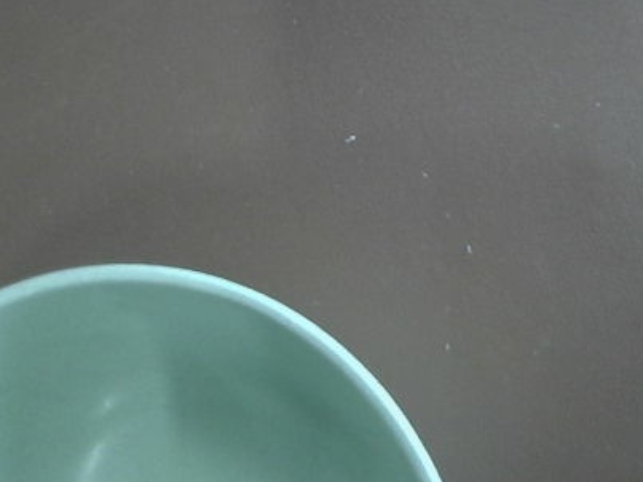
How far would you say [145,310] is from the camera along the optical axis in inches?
6.94

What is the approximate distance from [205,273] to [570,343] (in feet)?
0.307

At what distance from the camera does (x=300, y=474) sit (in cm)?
18.3

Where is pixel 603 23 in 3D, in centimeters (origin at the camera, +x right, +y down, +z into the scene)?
(7.0, -5.4, 17.7)

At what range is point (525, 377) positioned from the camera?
177 millimetres

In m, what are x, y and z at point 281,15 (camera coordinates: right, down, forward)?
(-0.010, -0.059, 0.193)

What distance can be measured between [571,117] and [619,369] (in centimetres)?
6.3

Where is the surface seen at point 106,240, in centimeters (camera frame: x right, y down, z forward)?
(-5.6, 0.0, 20.0)

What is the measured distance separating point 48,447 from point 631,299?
0.473 ft

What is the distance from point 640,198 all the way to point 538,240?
2.7 centimetres

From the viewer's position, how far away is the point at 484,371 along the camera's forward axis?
0.179 m

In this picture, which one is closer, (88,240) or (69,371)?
(69,371)

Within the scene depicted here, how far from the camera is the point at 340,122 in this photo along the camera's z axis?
0.189m

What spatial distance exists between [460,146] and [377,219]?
0.028m

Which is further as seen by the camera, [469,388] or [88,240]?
[88,240]

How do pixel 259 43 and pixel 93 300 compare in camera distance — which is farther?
pixel 259 43

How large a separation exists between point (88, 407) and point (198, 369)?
0.027 meters

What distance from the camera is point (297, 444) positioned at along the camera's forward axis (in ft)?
0.603

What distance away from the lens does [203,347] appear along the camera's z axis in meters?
0.182

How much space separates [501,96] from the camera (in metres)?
0.181

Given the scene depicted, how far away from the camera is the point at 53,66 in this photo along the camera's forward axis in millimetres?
206
